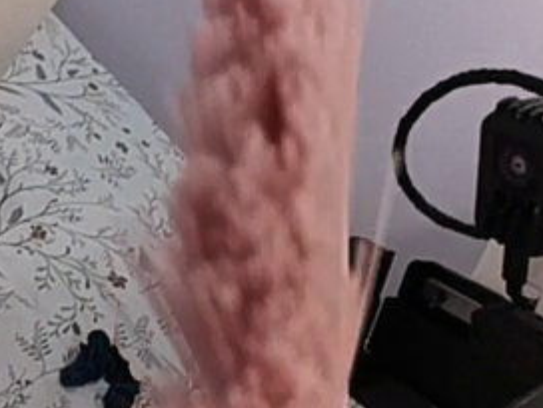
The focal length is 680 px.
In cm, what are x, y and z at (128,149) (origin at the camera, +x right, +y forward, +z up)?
(-15.3, 71.9, 5.8)

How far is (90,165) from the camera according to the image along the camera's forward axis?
25.39 inches

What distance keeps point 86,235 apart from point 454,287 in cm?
37.4

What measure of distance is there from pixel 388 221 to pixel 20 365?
18.93 inches

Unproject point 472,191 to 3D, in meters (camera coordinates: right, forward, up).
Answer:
(0.226, 0.745, 0.013)

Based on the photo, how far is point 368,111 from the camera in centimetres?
77.0

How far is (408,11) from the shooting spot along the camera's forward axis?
2.403ft

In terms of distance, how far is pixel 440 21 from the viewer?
2.368 feet

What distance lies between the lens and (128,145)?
0.723 m

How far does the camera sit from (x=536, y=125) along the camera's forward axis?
216 millimetres

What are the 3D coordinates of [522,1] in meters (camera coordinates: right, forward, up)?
(0.272, 0.684, 0.219)

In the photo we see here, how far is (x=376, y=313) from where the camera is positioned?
286 millimetres

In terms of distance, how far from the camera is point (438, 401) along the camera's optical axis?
259mm

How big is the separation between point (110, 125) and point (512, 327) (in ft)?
1.911

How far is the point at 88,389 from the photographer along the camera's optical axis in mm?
440
